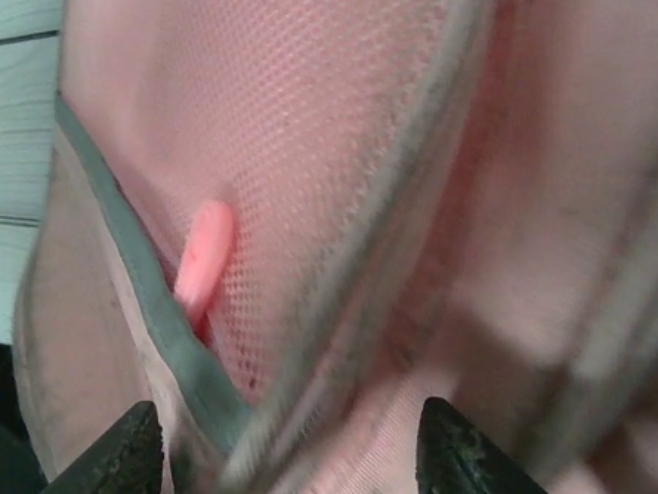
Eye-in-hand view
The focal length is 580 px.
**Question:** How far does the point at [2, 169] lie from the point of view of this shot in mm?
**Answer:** Approx. 613 mm.

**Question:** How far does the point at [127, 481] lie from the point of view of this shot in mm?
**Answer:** Approx. 78 mm.

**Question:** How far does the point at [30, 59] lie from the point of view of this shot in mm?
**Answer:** Approx. 594 mm.

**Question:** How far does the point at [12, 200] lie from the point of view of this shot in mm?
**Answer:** Approx. 629 mm.

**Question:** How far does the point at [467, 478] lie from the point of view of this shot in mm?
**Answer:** Approx. 79 mm.

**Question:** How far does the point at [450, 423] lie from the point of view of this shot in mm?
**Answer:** Approx. 88 mm.

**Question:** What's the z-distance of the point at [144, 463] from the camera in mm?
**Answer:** Approx. 85 mm.

